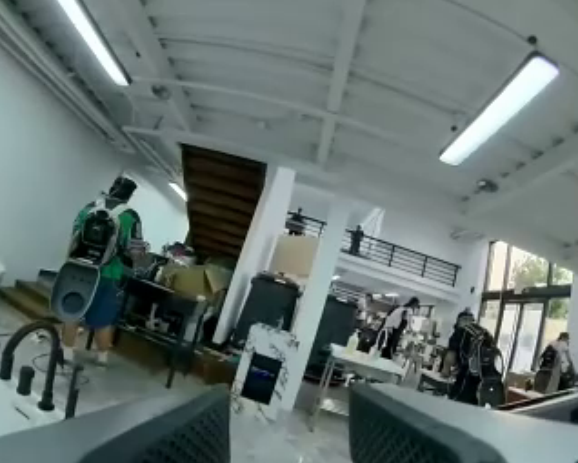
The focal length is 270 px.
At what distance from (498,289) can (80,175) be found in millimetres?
9114

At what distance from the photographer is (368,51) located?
178.6 centimetres

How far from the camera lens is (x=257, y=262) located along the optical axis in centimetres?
377.1

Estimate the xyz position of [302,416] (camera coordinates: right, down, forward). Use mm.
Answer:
(138, 1900, 2442)

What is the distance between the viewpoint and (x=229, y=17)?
5.920 feet

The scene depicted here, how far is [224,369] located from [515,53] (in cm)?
361.2

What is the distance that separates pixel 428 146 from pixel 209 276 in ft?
8.59

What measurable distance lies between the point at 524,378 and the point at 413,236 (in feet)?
12.76

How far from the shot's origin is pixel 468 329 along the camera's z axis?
2.28 m

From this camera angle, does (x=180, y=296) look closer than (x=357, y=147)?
Yes

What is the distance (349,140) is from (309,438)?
3.00 metres

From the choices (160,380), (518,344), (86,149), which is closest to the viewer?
(160,380)

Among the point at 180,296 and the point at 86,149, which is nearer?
the point at 180,296

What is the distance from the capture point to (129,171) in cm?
466.2

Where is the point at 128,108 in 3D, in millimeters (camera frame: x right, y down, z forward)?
(-2237, -1764, 3395)

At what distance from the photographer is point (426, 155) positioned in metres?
2.67

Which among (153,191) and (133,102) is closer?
(133,102)

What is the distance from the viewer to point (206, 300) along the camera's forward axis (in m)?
2.77

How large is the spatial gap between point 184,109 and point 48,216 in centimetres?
240.6

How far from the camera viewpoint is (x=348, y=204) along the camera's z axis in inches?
123.92

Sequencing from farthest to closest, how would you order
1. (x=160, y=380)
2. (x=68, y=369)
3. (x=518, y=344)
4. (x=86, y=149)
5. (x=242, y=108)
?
1. (x=518, y=344)
2. (x=86, y=149)
3. (x=242, y=108)
4. (x=160, y=380)
5. (x=68, y=369)

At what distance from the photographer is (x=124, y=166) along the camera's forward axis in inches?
175.95

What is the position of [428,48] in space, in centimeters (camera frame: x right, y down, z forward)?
(92.4, -125.7, 156.6)
